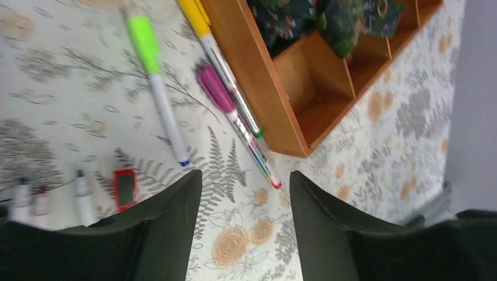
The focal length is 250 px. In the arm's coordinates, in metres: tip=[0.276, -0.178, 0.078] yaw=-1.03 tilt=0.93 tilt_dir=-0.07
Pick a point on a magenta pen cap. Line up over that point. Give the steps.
Magenta pen cap: pixel (209, 80)
Spot straight below the gripper: (192, 155)
Offset right in the picture ≈ 0.011 m
Offset up in the picture ≈ 0.060 m
Picture right, in the arm's axes = (cos(yaw), sin(yaw)) = (cos(-1.03), sin(-1.03)) = (0.515, -0.857)
Picture up, in the arm's axes = (-sin(yaw), cos(yaw)) = (0.857, 0.515)
Move = offset right · picture right + offset up · picture up = 0.011 · (0.515, -0.857) + 0.060 · (0.857, 0.515) = (0.057, 0.021) m
Target = tip + move = (0.276, -0.178) + (0.057, 0.021) = (0.333, -0.157) m
Length of the move = √(0.057² + 0.021²) = 0.061 m
Lined up to begin with (within 0.02 m)? 0.061 ≥ 0.02, so no
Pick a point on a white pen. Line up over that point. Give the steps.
White pen: pixel (143, 40)
Spot straight below the gripper: (192, 155)
Offset right in the picture ≈ -0.038 m
Offset up in the picture ≈ 0.082 m
Picture right, in the arm's axes = (cos(yaw), sin(yaw)) = (cos(-1.03), sin(-1.03)) = (0.515, -0.857)
Picture up, in the arm's axes = (-sin(yaw), cos(yaw)) = (0.857, 0.515)
Move = offset right · picture right + offset up · picture up = -0.038 · (0.515, -0.857) + 0.082 · (0.857, 0.515) = (0.051, 0.075) m
Target = tip + move = (0.276, -0.178) + (0.051, 0.075) = (0.327, -0.103) m
Length of the move = √(0.051² + 0.075²) = 0.091 m
Lined up to begin with (within 0.02 m)? 0.091 ≥ 0.02, so no
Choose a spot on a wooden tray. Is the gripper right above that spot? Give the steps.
Wooden tray: pixel (304, 86)
Spot straight below the gripper: (192, 155)
Offset right in the picture ≈ 0.130 m
Offset up in the picture ≈ 0.061 m
Picture right, in the arm's axes = (cos(yaw), sin(yaw)) = (cos(-1.03), sin(-1.03)) = (0.515, -0.857)
Picture up, in the arm's axes = (-sin(yaw), cos(yaw)) = (0.857, 0.515)
Move = offset right · picture right + offset up · picture up = 0.130 · (0.515, -0.857) + 0.061 · (0.857, 0.515) = (0.119, -0.080) m
Target = tip + move = (0.276, -0.178) + (0.119, -0.080) = (0.395, -0.258) m
Length of the move = √(0.119² + (-0.080)²) = 0.143 m
Lined up (within 0.02 m)? 0.143 ≥ 0.02, so no
